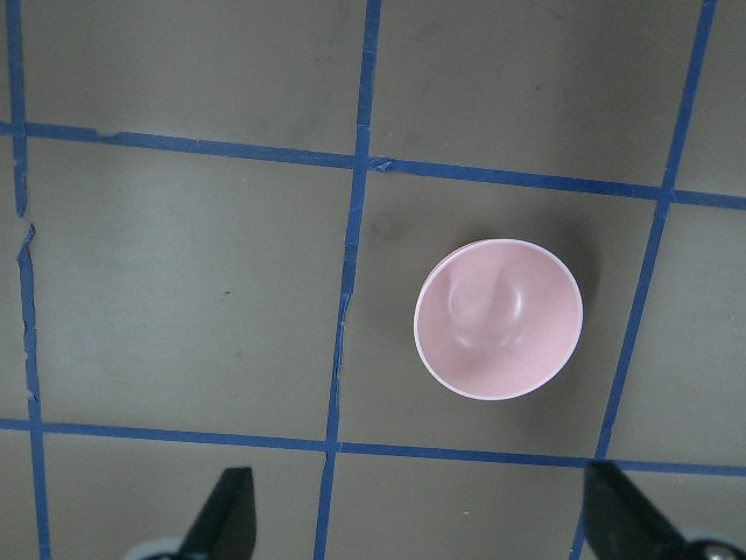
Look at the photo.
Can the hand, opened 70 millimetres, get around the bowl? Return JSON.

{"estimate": false}

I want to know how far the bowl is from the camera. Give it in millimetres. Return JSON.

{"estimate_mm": 431}

